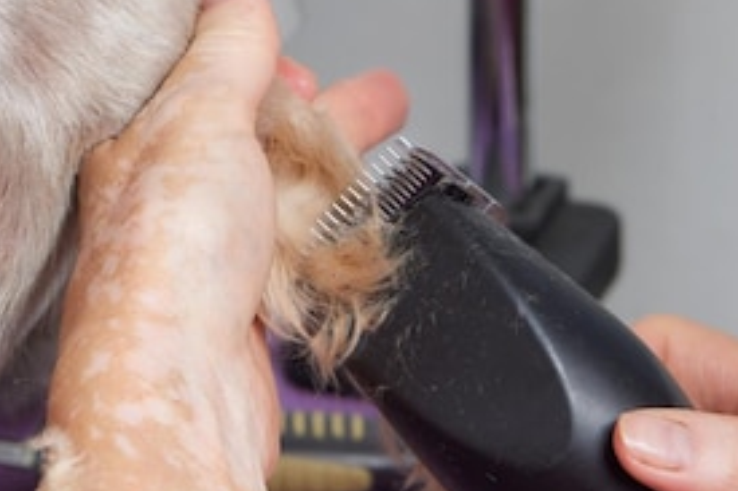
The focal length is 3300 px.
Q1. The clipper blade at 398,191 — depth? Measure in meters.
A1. About 0.940 m.

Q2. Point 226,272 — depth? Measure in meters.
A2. About 0.893 m.

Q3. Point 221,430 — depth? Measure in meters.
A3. About 0.874 m.

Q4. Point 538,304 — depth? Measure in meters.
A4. About 0.889 m.

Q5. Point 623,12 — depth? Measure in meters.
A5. About 1.564 m.

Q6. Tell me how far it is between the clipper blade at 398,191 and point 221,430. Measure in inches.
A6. About 4.1 in.

